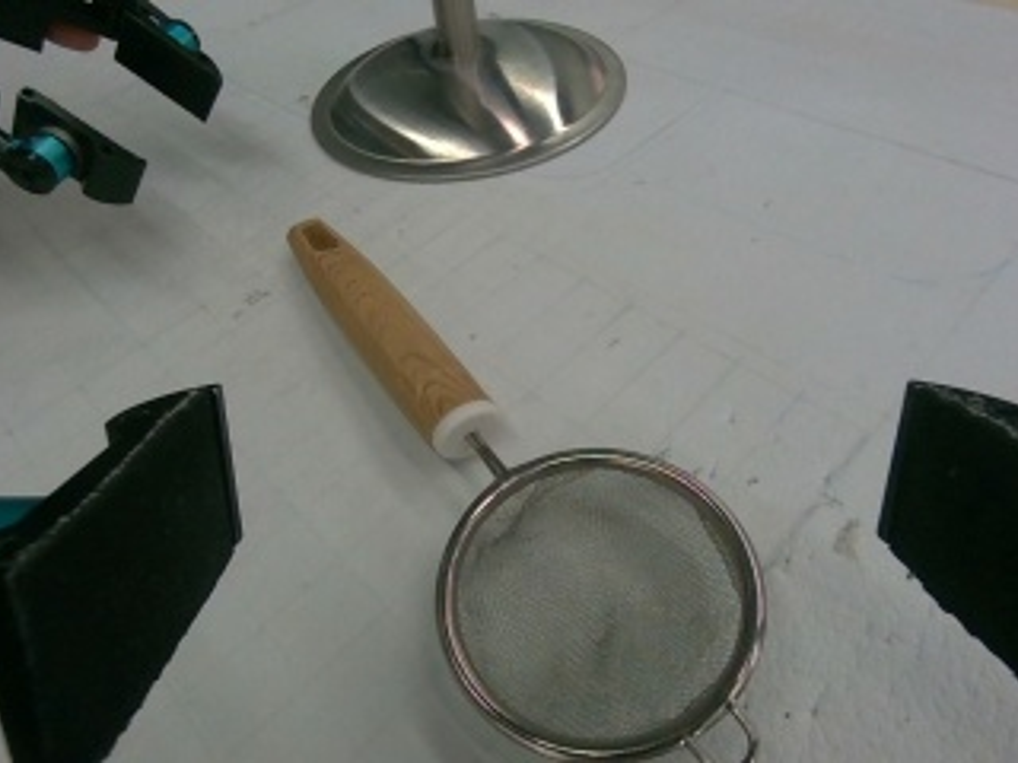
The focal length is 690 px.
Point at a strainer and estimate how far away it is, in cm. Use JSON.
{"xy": [602, 589], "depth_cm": 16.4}
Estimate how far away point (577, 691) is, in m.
0.150
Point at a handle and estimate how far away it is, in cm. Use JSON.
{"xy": [440, 395], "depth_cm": 18.1}
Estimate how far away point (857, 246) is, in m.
0.229
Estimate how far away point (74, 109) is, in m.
0.368
